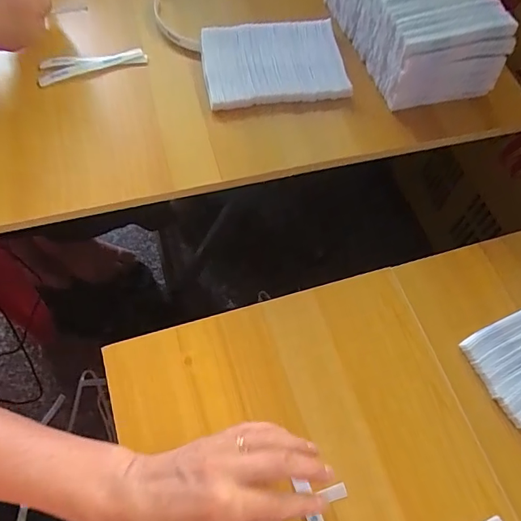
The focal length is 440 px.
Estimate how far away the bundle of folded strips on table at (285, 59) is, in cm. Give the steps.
Endpoints: (202, 69), (342, 57)
True span ~ 16.0 cm
Span in the image = sqrt((342 - 202)**2 + (69 - 57)**2) = 141 px
Depth = focal length * true span / span in the image = 440 * 16.0 / 141 = 49.9 cm
